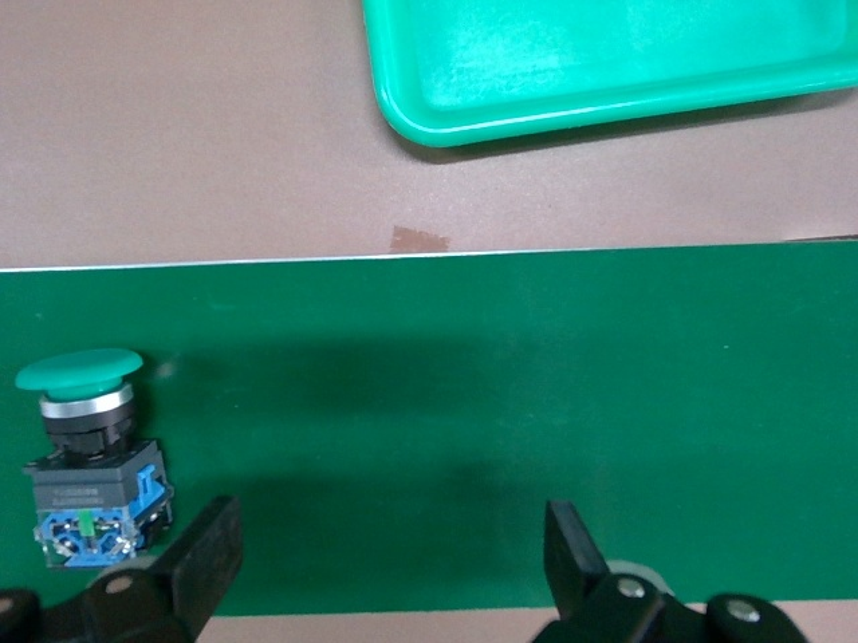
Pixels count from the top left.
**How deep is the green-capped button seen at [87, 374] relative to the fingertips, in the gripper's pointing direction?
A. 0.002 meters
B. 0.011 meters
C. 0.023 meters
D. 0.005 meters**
C

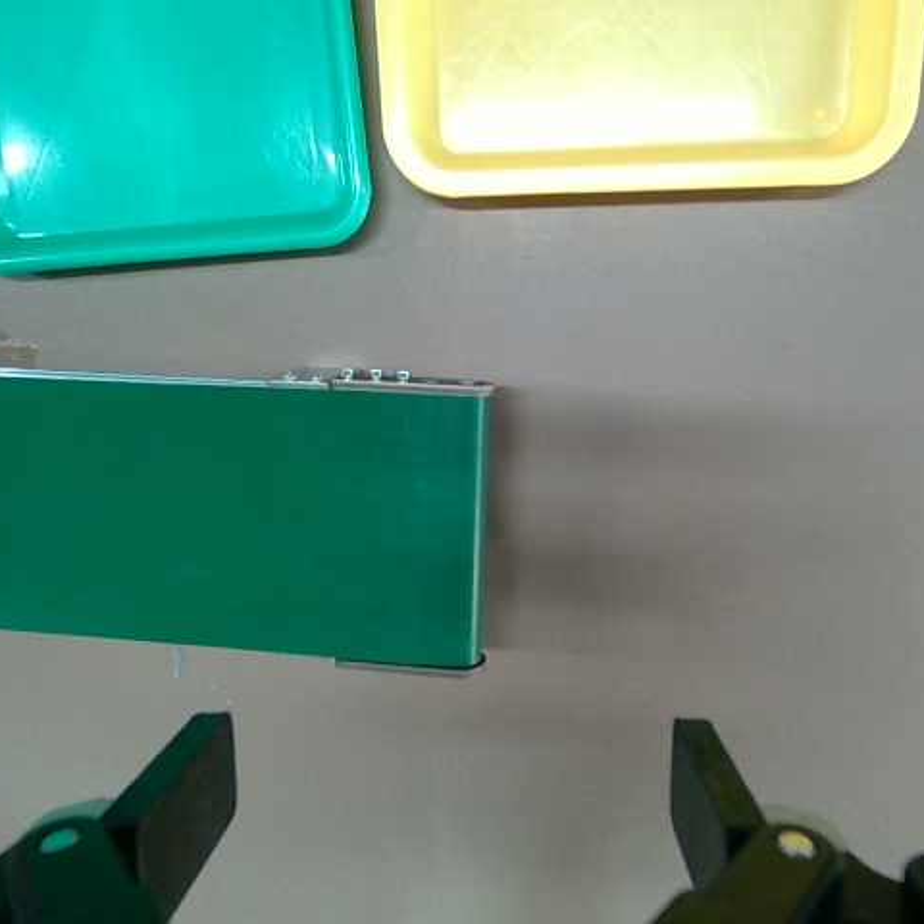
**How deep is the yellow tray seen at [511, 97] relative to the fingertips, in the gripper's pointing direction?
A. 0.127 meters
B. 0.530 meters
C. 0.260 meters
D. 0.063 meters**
C

